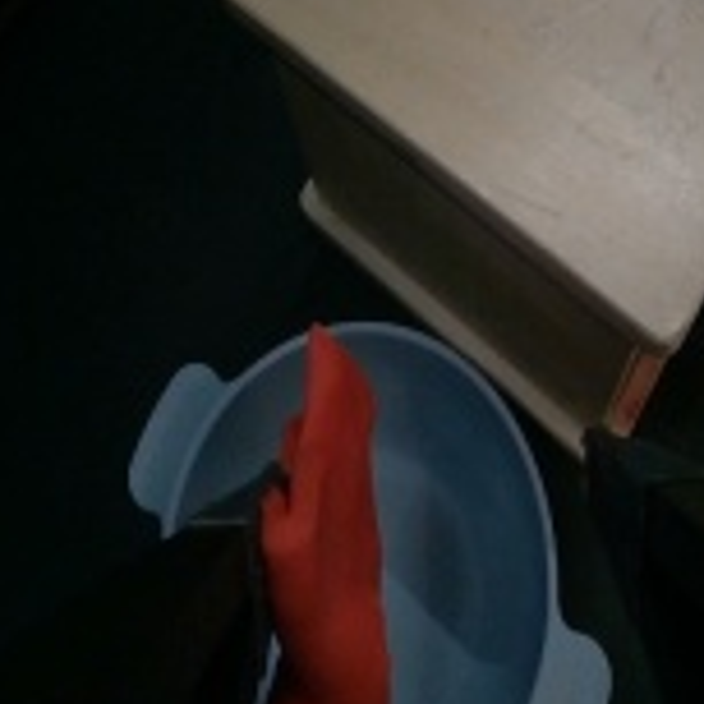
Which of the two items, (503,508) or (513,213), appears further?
(503,508)

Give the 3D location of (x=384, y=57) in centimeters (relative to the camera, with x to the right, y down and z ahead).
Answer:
(1.0, -6.6, 21.5)

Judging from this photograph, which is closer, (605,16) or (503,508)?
(605,16)

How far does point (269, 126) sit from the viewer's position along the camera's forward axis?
0.37 metres

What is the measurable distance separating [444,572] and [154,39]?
26.0 centimetres

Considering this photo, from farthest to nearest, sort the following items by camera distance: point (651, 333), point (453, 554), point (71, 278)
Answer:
point (71, 278)
point (453, 554)
point (651, 333)

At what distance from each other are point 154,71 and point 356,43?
0.20m

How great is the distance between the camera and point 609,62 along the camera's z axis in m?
0.20

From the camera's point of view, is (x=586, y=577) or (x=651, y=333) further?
(x=586, y=577)

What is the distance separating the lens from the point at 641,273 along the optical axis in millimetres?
183

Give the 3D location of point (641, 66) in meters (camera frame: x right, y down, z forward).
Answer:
(0.082, -0.061, 0.198)

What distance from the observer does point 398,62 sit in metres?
0.21

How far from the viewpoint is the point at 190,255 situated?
0.36 m

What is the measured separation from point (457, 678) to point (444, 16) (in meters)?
0.18

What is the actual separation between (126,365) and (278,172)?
99 millimetres

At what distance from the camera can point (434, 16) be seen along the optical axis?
0.705 feet

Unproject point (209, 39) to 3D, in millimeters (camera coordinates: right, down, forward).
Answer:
(-74, -123, 387)

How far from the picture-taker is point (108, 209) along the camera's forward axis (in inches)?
14.63

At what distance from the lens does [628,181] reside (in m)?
0.19

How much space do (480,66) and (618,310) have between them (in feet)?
0.22

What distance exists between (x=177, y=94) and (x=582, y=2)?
0.23 metres

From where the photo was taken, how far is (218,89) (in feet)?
1.24

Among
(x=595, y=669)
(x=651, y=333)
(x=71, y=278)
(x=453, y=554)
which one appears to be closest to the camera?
(x=651, y=333)
